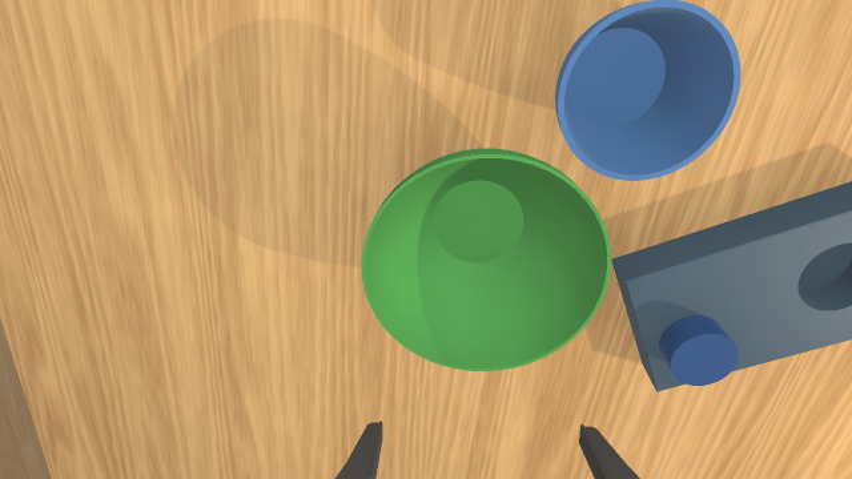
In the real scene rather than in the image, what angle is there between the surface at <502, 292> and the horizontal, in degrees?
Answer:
51 deg
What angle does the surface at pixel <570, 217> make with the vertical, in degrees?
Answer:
29 deg
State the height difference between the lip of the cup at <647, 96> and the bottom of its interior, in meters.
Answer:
0.034 meters
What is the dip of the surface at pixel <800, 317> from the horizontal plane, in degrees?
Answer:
0 deg
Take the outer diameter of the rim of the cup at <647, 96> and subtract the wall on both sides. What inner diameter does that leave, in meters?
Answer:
0.051 meters
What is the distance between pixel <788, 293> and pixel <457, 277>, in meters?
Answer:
0.135 meters
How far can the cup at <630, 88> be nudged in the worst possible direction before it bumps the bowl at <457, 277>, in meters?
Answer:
0.006 meters
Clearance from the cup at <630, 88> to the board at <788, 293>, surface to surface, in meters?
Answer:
0.052 meters
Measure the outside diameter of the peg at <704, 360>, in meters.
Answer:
0.027 meters
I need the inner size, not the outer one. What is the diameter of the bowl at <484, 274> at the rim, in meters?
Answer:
0.084 meters
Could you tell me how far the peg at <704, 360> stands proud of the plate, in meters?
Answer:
0.013 meters
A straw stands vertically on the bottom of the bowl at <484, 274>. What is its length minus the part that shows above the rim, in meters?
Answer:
0.044 meters
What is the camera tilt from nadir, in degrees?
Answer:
26 deg
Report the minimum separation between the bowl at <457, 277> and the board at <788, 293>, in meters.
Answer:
0.025 meters
